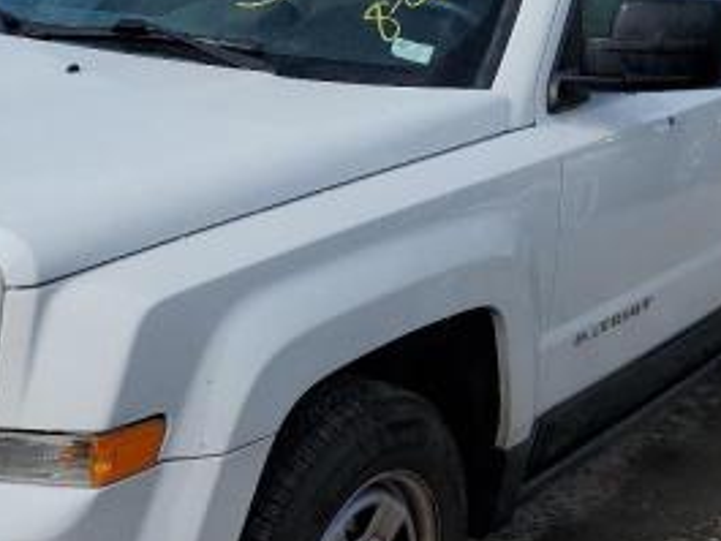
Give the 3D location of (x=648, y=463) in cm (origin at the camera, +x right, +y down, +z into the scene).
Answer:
(88, 59, 467)

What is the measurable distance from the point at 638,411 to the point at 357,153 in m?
1.46

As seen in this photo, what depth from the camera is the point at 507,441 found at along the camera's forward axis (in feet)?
10.2

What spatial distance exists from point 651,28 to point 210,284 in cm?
124

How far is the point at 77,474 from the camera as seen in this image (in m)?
2.10

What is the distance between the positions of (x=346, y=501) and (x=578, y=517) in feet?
5.75

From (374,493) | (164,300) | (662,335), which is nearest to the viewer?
(164,300)

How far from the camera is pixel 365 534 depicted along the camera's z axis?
9.17ft

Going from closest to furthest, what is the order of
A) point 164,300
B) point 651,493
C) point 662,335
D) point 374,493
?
1. point 164,300
2. point 374,493
3. point 662,335
4. point 651,493

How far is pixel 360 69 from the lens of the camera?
120 inches

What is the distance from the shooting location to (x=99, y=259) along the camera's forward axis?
2.16 meters

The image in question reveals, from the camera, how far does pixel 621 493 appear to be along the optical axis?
14.5ft

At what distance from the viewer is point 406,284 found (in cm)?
259

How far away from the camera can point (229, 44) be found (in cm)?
316

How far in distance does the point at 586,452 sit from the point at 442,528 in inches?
27.4

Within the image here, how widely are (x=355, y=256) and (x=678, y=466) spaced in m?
2.44

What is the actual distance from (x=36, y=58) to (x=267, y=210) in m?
0.91

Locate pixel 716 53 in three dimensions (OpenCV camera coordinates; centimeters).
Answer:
(70, -43, 305)

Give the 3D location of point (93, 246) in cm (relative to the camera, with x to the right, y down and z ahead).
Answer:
(-39, -4, 216)

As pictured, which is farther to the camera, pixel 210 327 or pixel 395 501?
pixel 395 501

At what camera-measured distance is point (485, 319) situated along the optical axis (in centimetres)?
294

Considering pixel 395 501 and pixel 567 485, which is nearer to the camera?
pixel 395 501

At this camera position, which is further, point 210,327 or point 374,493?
point 374,493
